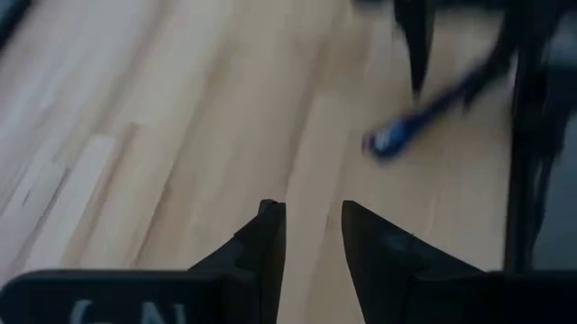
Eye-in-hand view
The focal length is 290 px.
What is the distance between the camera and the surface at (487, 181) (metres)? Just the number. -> 0.267
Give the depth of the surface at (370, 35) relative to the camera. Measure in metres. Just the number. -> 0.335
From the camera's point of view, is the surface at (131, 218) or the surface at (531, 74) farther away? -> surface at (131, 218)
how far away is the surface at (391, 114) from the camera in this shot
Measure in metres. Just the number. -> 0.303
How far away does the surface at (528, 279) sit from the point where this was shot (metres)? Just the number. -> 0.037
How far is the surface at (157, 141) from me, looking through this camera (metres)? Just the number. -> 0.345
